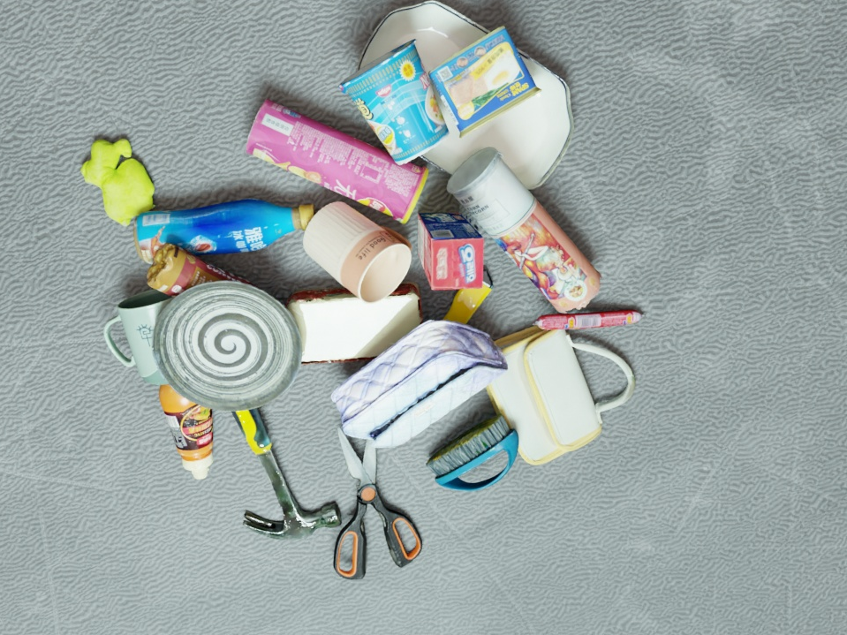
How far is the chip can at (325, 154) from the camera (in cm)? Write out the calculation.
Edge pixels: (251, 125), (418, 198)
True span across the view: about 21.7 cm
Span in the image = sqrt((418 - 251)^2 + (198 - 125)^2) = 182 px
Focal length: about 810 px
Depth = focal length * true span / span in the image = 810 * 21.7 / 182 = 96.6 cm
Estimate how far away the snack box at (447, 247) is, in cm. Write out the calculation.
Edge pixels: (451, 213), (451, 290)
True span across the view: about 8.7 cm
Span in the image = 290 - 213 = 77 px
Depth = focal length * true span / span in the image = 810 * 8.7 / 77 = 91.5 cm
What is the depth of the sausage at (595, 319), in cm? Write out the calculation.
Edge pixels: (534, 323), (642, 317)
True span across the view: about 13.4 cm
Span in the image = sqrt((642 - 534)^2 + (323 - 317)^2) = 108 px
Depth = focal length * true span / span in the image = 810 * 13.4 / 108 = 100.5 cm
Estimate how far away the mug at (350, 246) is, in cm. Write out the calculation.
Edge pixels: (311, 219), (401, 282)
True span across the view: about 13.2 cm
Span in the image = sqrt((401 - 311)^2 + (282 - 219)^2) = 110 px
Depth = focal length * true span / span in the image = 810 * 13.2 / 110 = 97.2 cm
